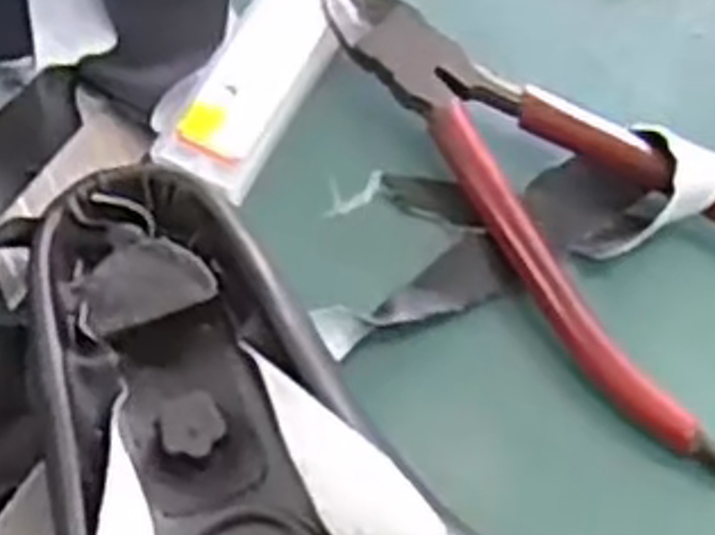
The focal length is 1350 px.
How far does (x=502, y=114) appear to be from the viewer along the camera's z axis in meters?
0.343

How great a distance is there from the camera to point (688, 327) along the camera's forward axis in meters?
0.327

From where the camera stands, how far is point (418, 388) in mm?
315

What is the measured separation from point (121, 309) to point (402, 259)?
0.077m

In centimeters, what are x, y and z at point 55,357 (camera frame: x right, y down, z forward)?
(-6.1, 1.8, 27.1)

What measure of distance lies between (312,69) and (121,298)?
0.094m

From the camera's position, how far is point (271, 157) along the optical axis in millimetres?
338

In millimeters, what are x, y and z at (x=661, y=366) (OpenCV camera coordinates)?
(72, 23, 324)

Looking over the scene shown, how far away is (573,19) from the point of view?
0.361 metres

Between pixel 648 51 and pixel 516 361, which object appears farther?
pixel 648 51

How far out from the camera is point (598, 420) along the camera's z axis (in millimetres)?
318

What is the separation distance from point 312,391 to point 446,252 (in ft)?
0.259

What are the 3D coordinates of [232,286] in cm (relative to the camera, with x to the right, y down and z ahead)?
(-2.6, 0.4, 28.5)

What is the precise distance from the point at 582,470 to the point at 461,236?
0.062m

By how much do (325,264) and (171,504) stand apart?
0.079 metres

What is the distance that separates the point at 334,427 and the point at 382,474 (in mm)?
14

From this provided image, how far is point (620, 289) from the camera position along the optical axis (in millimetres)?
331

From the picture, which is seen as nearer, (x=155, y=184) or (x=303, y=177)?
(x=155, y=184)

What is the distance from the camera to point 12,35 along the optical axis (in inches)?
13.79

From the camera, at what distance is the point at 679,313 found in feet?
1.076
